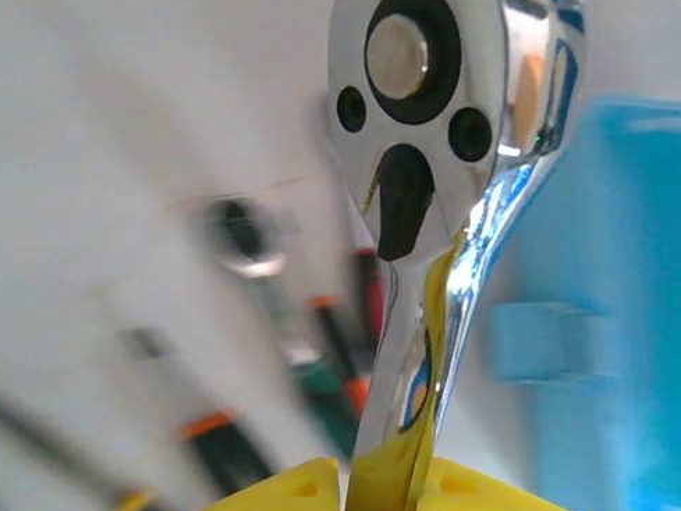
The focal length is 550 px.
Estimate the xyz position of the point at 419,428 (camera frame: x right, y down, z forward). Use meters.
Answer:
(0.010, 0.022, 0.068)

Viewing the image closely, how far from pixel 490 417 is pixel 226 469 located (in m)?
0.169

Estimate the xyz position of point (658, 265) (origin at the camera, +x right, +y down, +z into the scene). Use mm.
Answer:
(242, 7, 403)

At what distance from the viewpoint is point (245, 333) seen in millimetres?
262

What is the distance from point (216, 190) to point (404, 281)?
20.9cm

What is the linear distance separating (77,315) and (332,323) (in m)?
0.114

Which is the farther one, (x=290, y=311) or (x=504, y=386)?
(x=504, y=386)

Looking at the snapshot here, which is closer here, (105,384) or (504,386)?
(105,384)

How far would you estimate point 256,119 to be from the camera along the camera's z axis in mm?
272

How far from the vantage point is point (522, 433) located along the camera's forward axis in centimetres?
34.2

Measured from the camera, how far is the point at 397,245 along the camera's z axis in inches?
2.50

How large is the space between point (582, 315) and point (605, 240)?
42mm

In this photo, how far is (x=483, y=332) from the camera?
1.086 feet

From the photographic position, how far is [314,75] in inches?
11.36

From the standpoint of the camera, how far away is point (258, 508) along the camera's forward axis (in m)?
0.072

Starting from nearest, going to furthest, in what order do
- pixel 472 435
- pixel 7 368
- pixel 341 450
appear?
pixel 7 368 < pixel 341 450 < pixel 472 435

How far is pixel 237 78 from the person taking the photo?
26.9 cm

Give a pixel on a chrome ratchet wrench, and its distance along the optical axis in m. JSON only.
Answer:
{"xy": [447, 78], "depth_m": 0.055}
